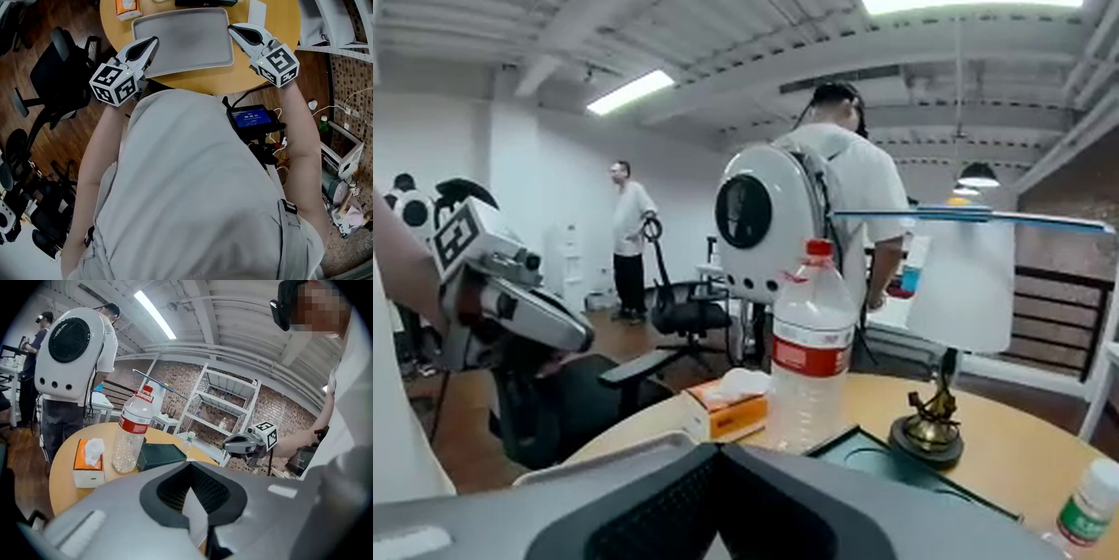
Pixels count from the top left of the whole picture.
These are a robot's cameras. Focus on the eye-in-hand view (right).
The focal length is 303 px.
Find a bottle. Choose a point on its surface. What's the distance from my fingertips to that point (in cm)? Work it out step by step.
Where the fingertips would meet: pixel (706, 440), depth ~ 10.7 cm
Bottle: pixel (810, 326), depth ~ 33.0 cm
Ahead = object depth - fingertip depth = 33.0 - 10.7 = 22.3 cm
Right of the fingertips ~ 10.2 cm
Down from the fingertips ~ -2.1 cm
Straight-line distance = sqrt(ahead**2 + right**2 + down**2) = sqrt(22.3**2 + 10.2**2 + (-2.1)**2) = 24.6 cm
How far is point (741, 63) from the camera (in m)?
2.706
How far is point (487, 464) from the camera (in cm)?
115.6
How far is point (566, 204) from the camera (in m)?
3.342
